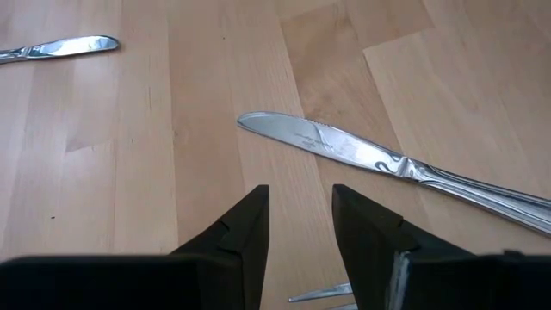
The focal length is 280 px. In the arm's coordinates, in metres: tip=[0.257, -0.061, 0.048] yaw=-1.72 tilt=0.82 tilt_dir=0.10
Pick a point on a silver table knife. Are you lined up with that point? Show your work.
Silver table knife: pixel (64, 47)
Spot straight below the gripper: (316, 223)
Error right in the image ≈ -0.223 m
Error up in the image ≈ 0.168 m
Image right, in the arm's axes = (cos(yaw), sin(yaw)) = (cos(-1.72), sin(-1.72)) = (-0.149, -0.989)
Image up, in the arm's axes = (-sin(yaw), cos(yaw)) = (0.989, -0.149)
Move = error right × image right + error up × image up = -0.223 × (-0.149, -0.989) + 0.168 × (0.989, -0.149) = (0.199, 0.196) m
Goal = tip + move = (0.257, -0.061) + (0.199, 0.196) = (0.456, 0.135) m
Length of the move = √(0.199² + 0.196²) = 0.279 m
Lined up (within 0.02 m)? 0.279 ≥ 0.02, so no
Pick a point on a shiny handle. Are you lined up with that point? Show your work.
Shiny handle: pixel (521, 207)
Spot straight below the gripper: (316, 223)
Error right in the image ≈ 0.096 m
Error up in the image ≈ 0.003 m
Image right, in the arm's axes = (cos(yaw), sin(yaw)) = (cos(-1.72), sin(-1.72)) = (-0.149, -0.989)
Image up, in the arm's axes = (-sin(yaw), cos(yaw)) = (0.989, -0.149)
Move = error right × image right + error up × image up = 0.096 × (-0.149, -0.989) + 0.003 × (0.989, -0.149) = (-0.011, -0.095) m
Goal = tip + move = (0.257, -0.061) + (-0.011, -0.095) = (0.246, -0.156) m
Length of the move = √((-0.011)² + (-0.095)²) = 0.096 m
Lined up (within 0.02 m)? 0.096 ≥ 0.02, so no
